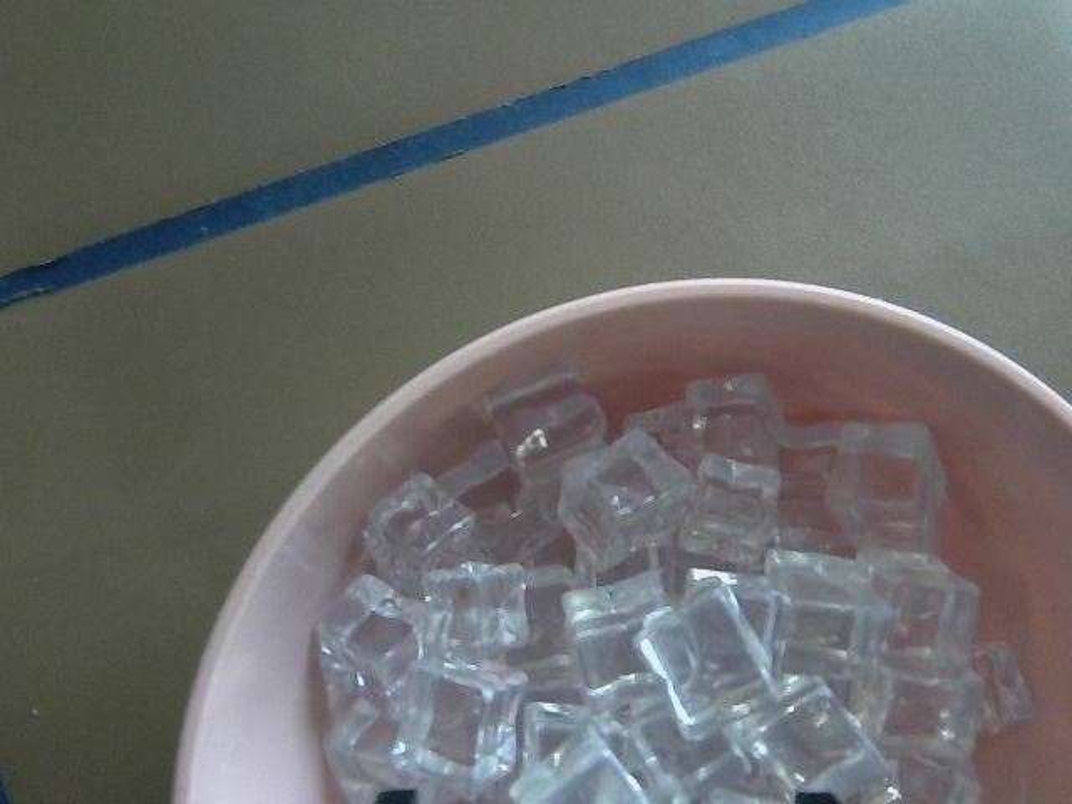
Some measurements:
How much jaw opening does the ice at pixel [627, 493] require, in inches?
1.2 in
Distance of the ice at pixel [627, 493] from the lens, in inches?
7.2 in
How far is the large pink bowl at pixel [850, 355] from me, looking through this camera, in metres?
0.163 m
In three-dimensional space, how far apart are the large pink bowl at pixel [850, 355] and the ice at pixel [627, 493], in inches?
2.3 in
